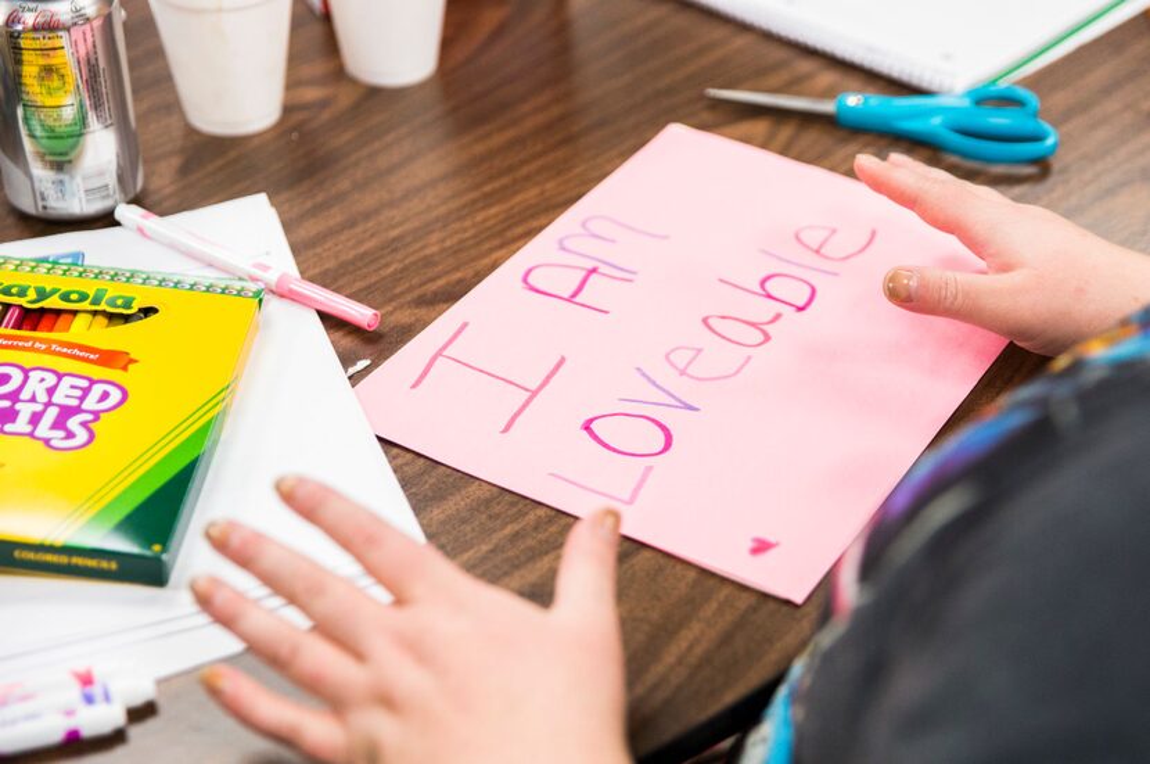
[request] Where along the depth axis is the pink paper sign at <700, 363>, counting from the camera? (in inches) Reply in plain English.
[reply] In camera coordinates, the pink paper sign at <700, 363> has a depth of 33.6 inches.
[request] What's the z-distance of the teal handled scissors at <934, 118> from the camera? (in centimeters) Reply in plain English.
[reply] The depth of the teal handled scissors at <934, 118> is 100.9 centimeters.
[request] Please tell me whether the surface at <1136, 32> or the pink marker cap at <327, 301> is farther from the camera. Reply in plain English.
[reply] Of the surface at <1136, 32> and the pink marker cap at <327, 301>, the one farther from the camera is the surface at <1136, 32>.
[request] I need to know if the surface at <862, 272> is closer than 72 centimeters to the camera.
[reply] No.
